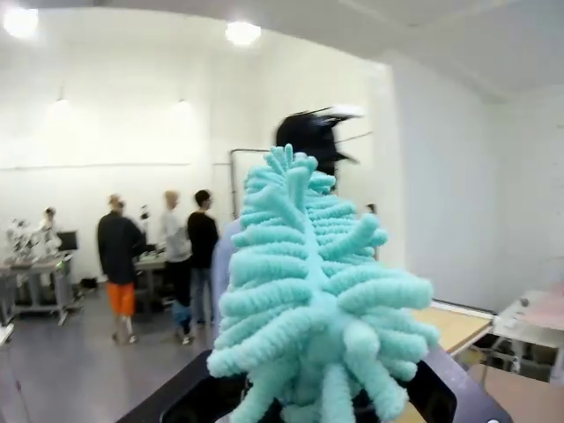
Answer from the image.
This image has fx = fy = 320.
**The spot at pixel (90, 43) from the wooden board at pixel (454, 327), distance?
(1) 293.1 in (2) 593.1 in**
1

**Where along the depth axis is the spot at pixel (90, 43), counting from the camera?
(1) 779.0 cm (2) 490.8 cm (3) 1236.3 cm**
2

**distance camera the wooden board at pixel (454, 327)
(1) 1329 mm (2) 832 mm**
1

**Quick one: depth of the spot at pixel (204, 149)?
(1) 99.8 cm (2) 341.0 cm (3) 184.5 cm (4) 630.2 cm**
4

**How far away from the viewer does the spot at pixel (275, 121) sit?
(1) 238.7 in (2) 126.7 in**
1

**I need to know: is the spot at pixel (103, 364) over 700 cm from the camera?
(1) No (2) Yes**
1

